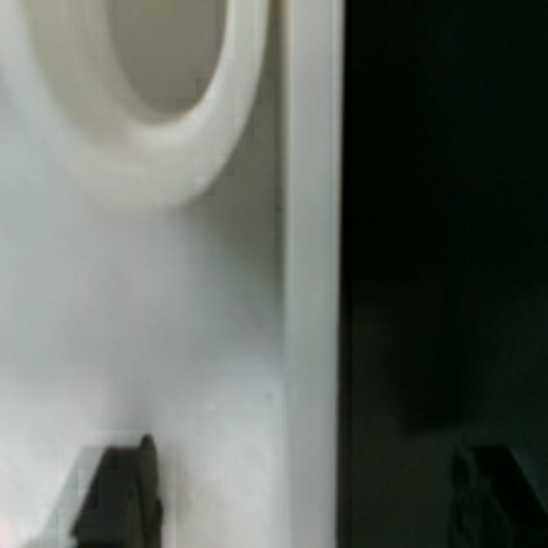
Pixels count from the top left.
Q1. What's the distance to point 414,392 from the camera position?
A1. 92 mm

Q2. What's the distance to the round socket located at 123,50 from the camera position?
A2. 72 mm

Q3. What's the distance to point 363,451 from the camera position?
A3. 94 mm

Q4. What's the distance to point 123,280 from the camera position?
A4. 78 mm

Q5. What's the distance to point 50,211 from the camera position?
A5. 75 mm

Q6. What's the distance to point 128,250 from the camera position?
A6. 76 mm

